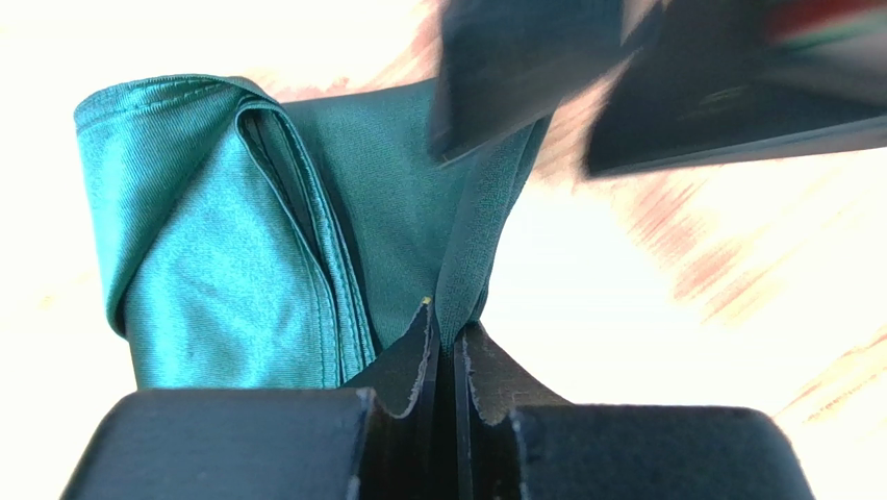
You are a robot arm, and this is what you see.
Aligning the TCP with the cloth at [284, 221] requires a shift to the left.
